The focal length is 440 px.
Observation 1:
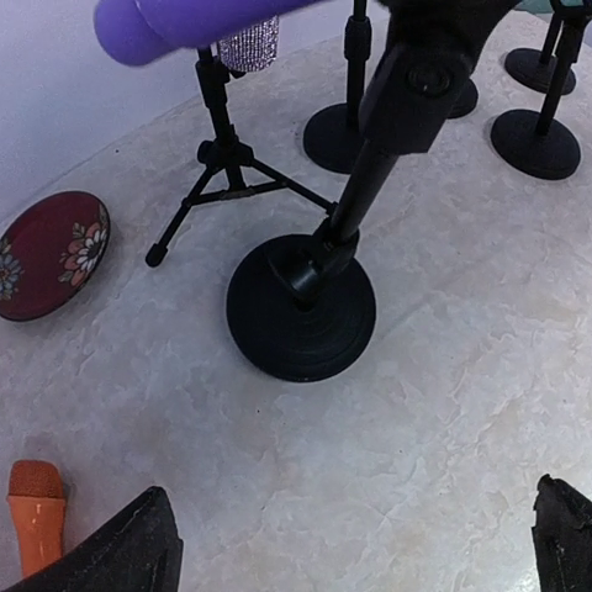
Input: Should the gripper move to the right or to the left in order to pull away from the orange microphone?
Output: right
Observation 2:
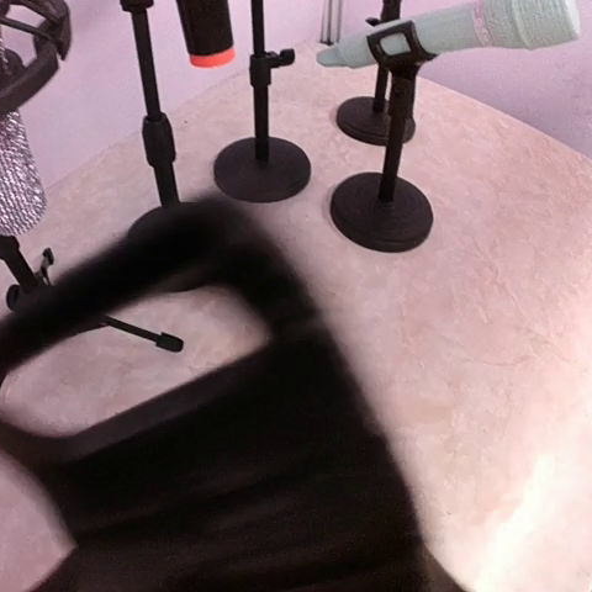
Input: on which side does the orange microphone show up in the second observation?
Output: left
